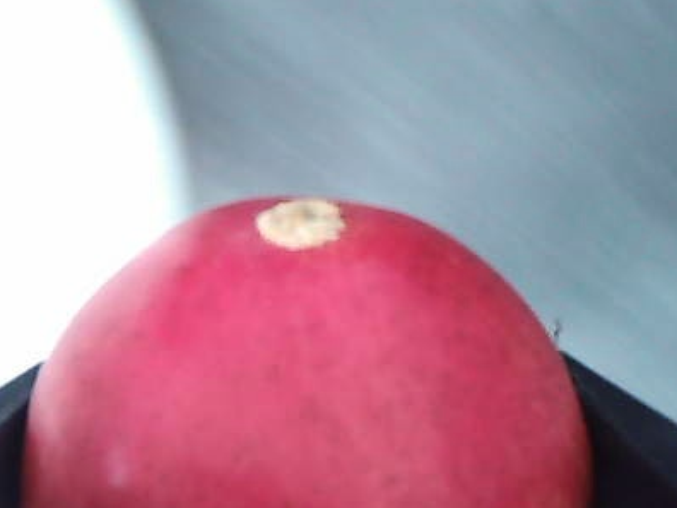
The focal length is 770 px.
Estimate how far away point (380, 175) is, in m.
0.18
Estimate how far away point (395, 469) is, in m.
0.08
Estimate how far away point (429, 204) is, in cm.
18.3
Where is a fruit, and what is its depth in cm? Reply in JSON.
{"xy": [306, 409], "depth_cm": 7.9}
